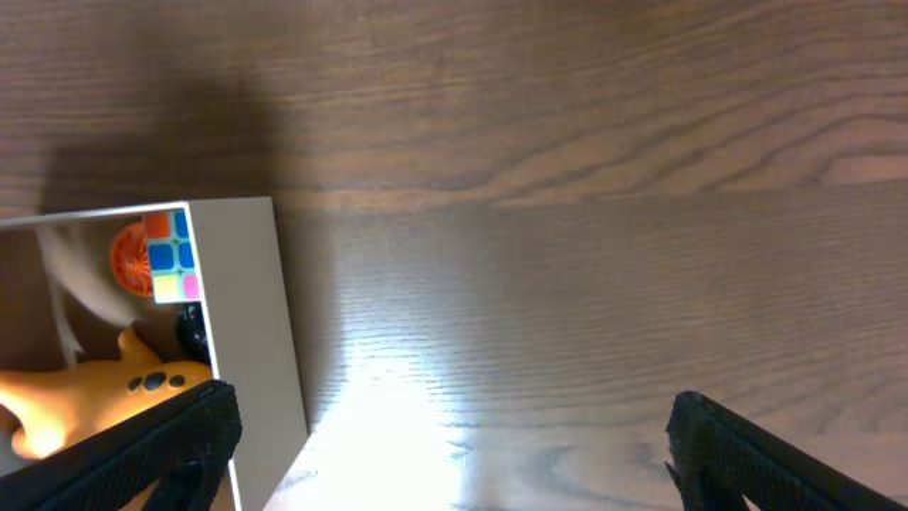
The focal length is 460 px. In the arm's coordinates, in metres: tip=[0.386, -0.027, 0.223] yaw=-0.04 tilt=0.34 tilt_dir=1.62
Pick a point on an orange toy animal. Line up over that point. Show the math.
Orange toy animal: pixel (67, 403)
Spot straight below the gripper: (462, 272)
Offset right in the image: about -0.250 m
Offset up in the image: about -0.080 m
Image right, in the arm's axes = (cos(yaw), sin(yaw)) = (cos(-0.04), sin(-0.04)) = (0.999, -0.040)
Image up, in the arm's axes = (-sin(yaw), cos(yaw)) = (0.040, 0.999)
Move = offset right * image right + offset up * image up = -0.250 * (0.999, -0.040) + (-0.080) * (0.040, 0.999) = (-0.253, -0.070) m
New position = tip + move = (0.386, -0.027) + (-0.253, -0.070) = (0.133, -0.097) m
Length of the move = sqrt((-0.253)^2 + (-0.070)^2) = 0.263 m
Lined up already (within 0.02 m)? 0.263 >= 0.02, so no
